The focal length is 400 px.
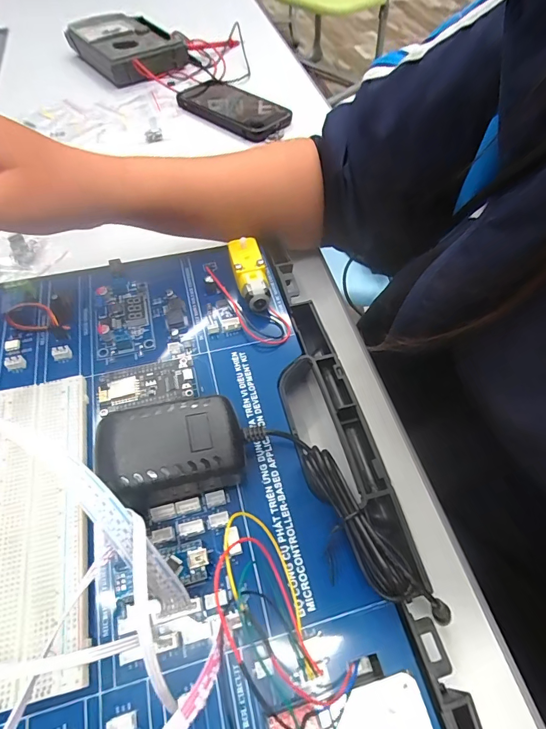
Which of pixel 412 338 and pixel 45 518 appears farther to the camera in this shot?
pixel 412 338

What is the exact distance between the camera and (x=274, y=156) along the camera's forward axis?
1.027ft

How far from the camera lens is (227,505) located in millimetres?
227

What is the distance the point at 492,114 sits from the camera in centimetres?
20.5

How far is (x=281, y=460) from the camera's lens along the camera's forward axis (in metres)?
0.24

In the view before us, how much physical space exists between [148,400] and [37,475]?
0.07 m

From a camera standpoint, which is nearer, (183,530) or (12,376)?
(183,530)

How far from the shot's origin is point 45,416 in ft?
0.80

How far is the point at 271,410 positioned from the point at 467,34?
9.20 inches

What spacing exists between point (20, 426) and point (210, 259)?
0.18 meters

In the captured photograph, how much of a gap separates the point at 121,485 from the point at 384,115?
0.889 ft

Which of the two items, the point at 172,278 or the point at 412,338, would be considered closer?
the point at 412,338

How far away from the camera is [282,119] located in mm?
493

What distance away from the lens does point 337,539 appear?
218mm

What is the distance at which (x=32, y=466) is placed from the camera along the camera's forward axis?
0.23m

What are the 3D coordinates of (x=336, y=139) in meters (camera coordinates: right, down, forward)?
(0.049, -0.171, 0.301)

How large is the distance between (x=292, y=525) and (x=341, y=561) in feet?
0.10

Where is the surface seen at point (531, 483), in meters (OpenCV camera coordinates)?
(0.167, 0.077, 0.255)

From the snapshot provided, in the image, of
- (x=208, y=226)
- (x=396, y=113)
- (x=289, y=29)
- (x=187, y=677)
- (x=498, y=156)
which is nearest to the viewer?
(x=187, y=677)

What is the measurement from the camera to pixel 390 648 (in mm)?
192

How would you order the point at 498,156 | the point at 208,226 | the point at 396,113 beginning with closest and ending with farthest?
the point at 498,156 → the point at 396,113 → the point at 208,226

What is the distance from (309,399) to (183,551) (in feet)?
0.48

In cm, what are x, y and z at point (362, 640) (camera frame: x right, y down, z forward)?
(4.4, 13.4, 19.3)
